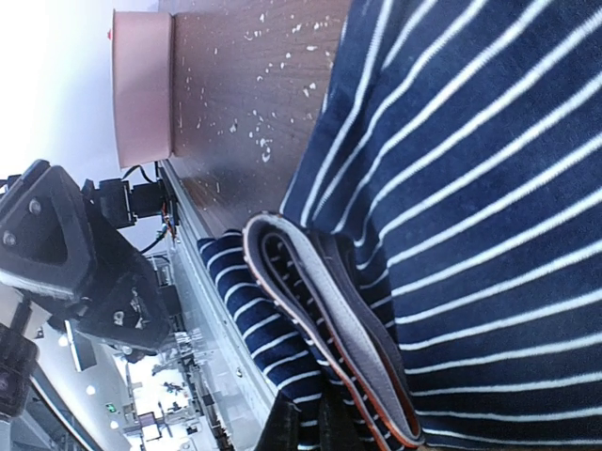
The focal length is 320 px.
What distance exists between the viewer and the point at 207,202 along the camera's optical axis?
0.282 m

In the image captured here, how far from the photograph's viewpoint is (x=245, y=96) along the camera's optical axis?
16.1 centimetres

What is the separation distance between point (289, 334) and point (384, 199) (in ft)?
0.155

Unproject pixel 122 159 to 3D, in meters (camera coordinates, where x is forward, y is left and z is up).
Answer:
(0.401, 0.262, 0.092)

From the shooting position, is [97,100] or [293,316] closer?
[293,316]

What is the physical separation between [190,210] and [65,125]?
52.3 centimetres

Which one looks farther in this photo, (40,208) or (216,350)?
(216,350)

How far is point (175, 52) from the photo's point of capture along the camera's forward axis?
13.80 inches

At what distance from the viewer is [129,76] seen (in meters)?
0.344

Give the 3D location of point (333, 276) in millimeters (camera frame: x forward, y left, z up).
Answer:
(89, -8, -15)

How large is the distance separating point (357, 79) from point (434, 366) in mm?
75

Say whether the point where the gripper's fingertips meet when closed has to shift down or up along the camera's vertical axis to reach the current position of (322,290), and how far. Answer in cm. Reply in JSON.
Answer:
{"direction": "up", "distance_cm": 3.6}

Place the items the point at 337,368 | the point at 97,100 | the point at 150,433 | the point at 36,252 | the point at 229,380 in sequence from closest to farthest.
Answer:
the point at 337,368, the point at 36,252, the point at 229,380, the point at 97,100, the point at 150,433

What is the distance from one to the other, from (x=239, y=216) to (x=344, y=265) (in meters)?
0.126

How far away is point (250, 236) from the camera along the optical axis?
4.03 inches

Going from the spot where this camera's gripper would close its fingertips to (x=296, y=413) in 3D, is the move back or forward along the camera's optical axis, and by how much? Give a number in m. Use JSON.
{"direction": "back", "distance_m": 0.017}

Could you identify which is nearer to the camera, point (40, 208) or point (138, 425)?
point (40, 208)

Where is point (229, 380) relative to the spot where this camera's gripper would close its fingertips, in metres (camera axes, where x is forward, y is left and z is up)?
(0.257, 0.093, -0.136)

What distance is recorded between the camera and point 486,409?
56mm

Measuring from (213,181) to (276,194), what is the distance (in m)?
0.119

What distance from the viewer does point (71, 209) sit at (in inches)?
4.59

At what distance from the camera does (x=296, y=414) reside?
74 mm

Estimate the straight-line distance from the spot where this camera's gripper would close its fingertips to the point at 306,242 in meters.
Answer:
0.049

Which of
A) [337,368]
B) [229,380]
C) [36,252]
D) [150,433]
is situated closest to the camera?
[337,368]

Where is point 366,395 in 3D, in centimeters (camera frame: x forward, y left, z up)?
(7.7, -1.7, -4.7)

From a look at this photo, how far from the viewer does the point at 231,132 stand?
0.190 metres

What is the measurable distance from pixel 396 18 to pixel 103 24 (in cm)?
76.9
